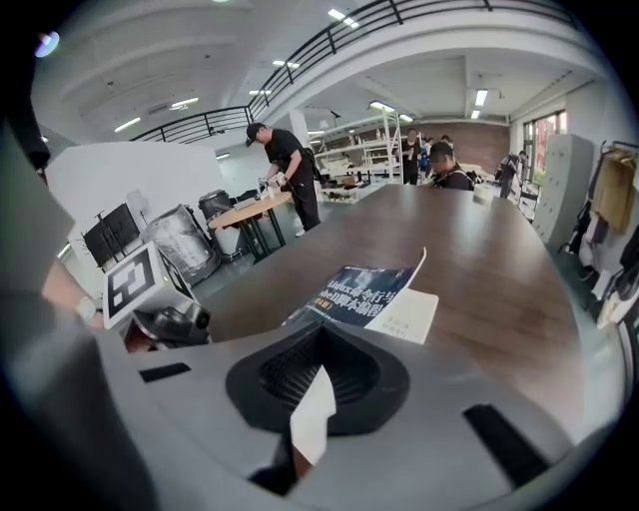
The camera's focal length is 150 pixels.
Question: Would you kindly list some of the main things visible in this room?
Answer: In view are tables, a book, people in dark clothes, a white shelving rack, hanging clothes and a black railing.

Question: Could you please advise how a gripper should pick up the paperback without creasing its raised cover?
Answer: Close the cover, then grip gently.

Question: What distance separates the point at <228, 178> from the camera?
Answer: about 4855 mm

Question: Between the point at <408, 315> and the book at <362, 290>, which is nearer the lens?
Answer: the point at <408, 315>

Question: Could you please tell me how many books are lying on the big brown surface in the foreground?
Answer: There is one book lying on it.

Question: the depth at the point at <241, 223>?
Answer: about 1708 mm

